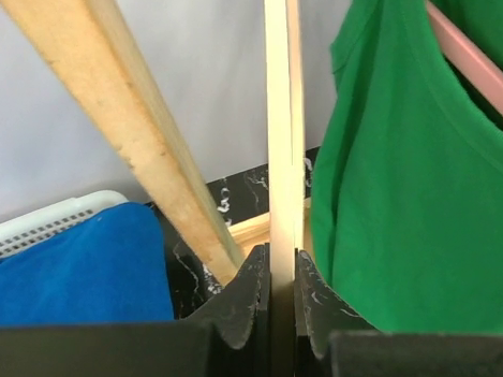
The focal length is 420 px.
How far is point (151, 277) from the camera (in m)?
0.46
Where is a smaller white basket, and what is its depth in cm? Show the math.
Location: (9, 237)
Edges: (27, 214), (38, 242)
Size in the image = √((38 - 27)² + (242 - 214)²) = 30 px
Actual size ≈ 3.7 cm
Depth = focal length · actual size / size in the image = 420 · 3.7 / 30 = 51.8 cm
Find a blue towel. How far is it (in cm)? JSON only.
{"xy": [98, 272], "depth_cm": 45.1}
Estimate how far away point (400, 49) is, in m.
0.27
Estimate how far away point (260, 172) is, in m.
0.65
